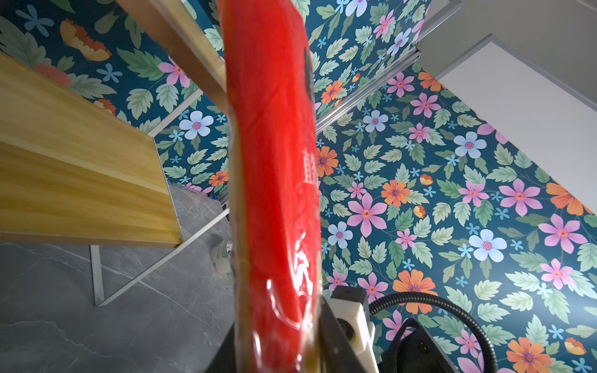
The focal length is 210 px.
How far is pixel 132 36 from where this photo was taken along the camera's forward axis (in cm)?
34.9

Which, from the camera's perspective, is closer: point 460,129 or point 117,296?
point 117,296

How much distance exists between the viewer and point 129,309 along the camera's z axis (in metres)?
0.336

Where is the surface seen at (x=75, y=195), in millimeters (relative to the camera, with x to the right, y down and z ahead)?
(-197, 6, 194)

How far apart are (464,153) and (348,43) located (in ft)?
1.641

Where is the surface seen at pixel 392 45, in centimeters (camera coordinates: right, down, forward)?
(35.5, -44.9, 69.7)

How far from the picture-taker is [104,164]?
24.3 centimetres

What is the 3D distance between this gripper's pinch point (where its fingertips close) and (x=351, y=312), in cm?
10.0

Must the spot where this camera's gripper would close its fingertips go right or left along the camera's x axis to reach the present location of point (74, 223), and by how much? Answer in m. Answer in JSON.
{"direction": "left", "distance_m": 0.184}

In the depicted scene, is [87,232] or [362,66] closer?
[87,232]

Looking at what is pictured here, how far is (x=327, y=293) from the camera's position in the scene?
2.367 feet

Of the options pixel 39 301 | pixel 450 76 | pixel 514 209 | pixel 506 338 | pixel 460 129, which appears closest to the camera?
pixel 39 301

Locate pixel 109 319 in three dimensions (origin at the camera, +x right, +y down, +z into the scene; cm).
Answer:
(-26.1, 17.9, 30.6)

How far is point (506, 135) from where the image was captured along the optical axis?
2.237 feet

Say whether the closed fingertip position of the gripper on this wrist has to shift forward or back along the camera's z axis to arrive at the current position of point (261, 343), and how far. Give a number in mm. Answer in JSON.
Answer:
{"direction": "back", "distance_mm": 39}

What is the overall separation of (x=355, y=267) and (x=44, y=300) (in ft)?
2.336

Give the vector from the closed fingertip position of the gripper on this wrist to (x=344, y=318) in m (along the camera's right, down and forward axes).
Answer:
(0.047, 0.046, 0.073)

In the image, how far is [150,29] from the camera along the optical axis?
0.338 ft

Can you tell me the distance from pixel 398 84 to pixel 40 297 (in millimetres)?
1038

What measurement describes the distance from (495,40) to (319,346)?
46.33 inches

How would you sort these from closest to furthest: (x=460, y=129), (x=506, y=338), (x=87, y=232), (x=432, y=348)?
(x=87, y=232), (x=432, y=348), (x=506, y=338), (x=460, y=129)

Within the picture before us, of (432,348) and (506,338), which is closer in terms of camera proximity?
(432,348)

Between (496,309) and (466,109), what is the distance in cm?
58.0

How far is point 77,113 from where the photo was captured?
25.0 cm

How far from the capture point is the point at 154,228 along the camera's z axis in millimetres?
255

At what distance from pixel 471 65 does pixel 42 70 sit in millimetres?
1190

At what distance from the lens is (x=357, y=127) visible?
80.5 cm
